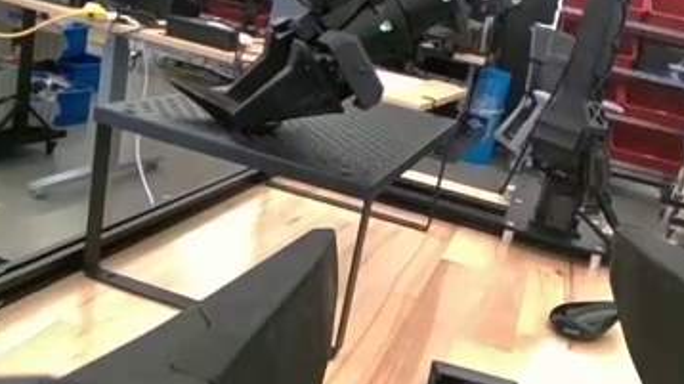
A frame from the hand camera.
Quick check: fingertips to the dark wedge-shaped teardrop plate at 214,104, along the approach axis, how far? around 36.1cm
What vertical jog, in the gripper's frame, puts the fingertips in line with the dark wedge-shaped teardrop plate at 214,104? 7.0cm down
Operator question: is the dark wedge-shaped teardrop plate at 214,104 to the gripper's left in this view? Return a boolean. true
